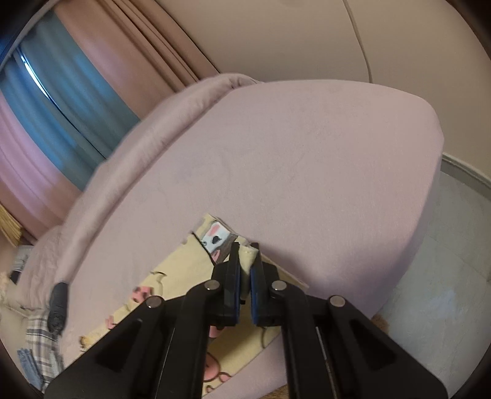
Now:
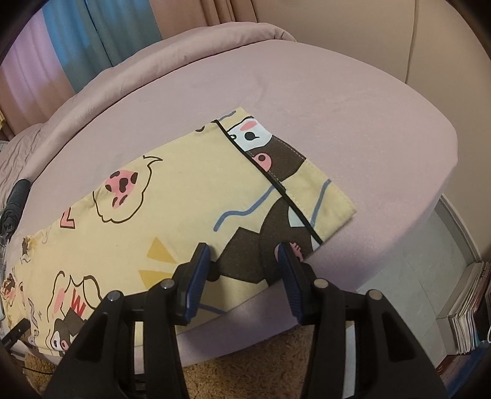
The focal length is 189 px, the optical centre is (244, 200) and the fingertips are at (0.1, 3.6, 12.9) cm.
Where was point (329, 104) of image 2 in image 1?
[285, 173]
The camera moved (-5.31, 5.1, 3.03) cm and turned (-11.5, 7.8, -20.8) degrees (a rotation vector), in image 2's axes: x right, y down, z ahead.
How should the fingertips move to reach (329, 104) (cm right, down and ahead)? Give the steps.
Match in image 1: (285, 173)
Lens distortion: too large to triangulate
Depth by eye ≈ 18.1 cm
Right of the camera ≈ 9.8 cm
Down from the camera ≈ -11.1 cm
Offset = (right, down, depth) − fingertips = (9.8, -11.1, 18.1) − (0.1, 3.6, 12.9) = (9.7, -14.7, 5.2) cm
Between the fingers? no
